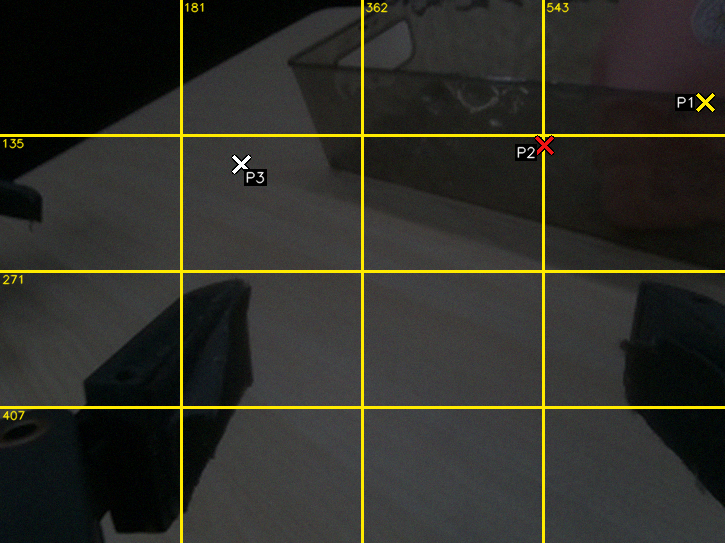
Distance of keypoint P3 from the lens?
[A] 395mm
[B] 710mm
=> [A]
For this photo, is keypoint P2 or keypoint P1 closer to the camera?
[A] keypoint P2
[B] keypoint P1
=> [B]
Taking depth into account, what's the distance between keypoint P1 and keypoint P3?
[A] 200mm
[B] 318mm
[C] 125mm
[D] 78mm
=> [B]
